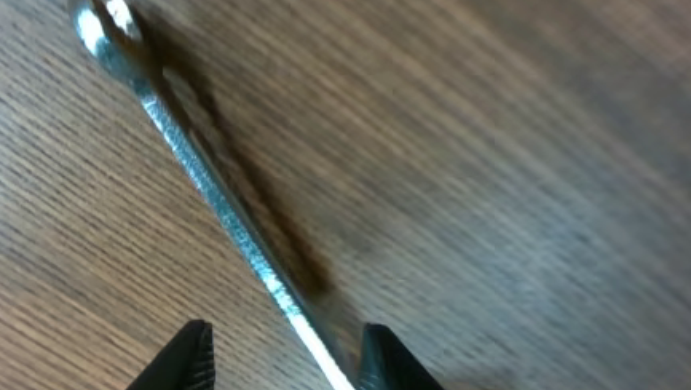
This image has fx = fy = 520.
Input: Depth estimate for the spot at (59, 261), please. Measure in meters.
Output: approx. 0.115 meters
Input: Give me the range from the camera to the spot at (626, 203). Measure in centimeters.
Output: approx. 11.9 centimeters
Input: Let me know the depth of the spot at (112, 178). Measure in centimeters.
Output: approx. 10.9 centimeters
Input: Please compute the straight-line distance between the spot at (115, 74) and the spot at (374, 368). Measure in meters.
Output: approx. 0.068 meters
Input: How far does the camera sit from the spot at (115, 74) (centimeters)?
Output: approx. 9.1 centimeters
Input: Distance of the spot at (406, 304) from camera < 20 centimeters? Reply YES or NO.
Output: YES
